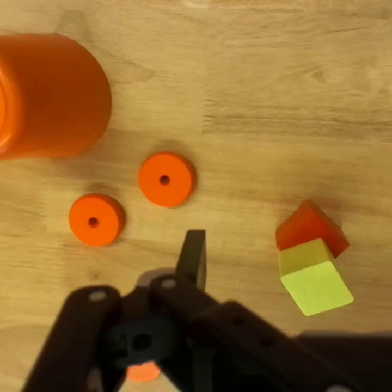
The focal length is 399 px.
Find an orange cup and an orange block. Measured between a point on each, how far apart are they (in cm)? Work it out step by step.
Orange cup: pixel (15, 98), depth: about 18.3 cm
Orange block: pixel (306, 226), depth: about 24.0 cm
Gap in the image plane: about 15.6 cm
Depth gap = 24.0 - 18.3 = 5.7 cm
Distance = sqrt(gap in the image plane^2 + depth gap^2) = sqrt(15.6^2 + 5.7^2) = 16.6 cm
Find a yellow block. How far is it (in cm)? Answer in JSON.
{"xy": [314, 283], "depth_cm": 21.4}
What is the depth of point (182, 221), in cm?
27.8
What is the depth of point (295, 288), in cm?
21.6
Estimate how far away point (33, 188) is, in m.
0.279
